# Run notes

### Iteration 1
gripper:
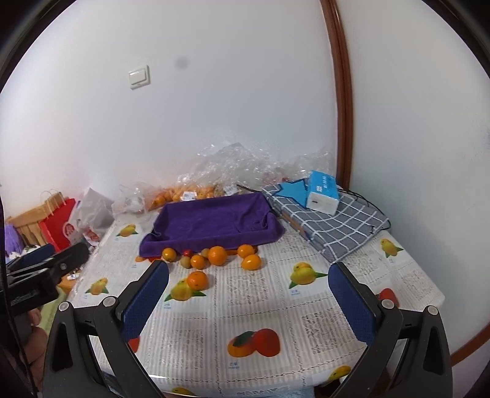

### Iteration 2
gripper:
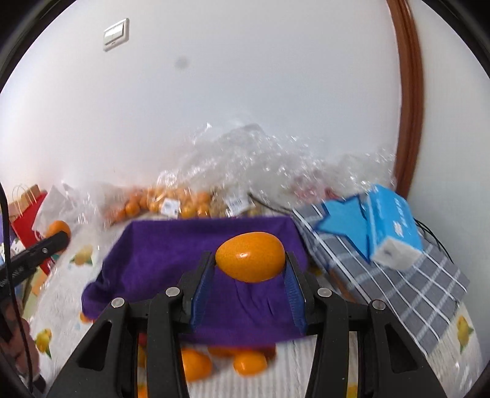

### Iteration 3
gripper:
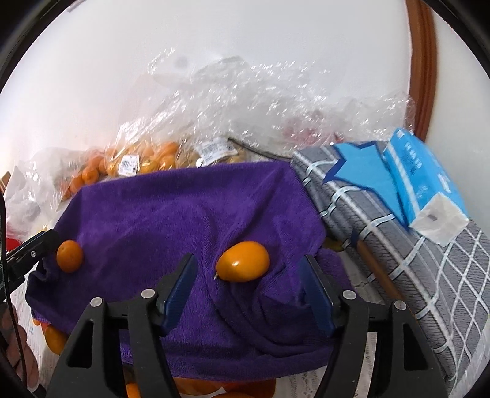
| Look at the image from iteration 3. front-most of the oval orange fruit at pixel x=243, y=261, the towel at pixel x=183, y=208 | The oval orange fruit. |
